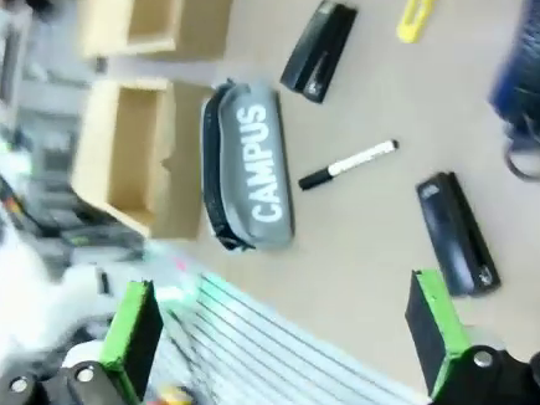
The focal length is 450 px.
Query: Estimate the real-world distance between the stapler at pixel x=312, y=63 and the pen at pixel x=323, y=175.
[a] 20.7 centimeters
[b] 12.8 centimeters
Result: [b]
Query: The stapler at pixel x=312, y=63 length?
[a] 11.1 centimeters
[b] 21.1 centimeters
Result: [a]
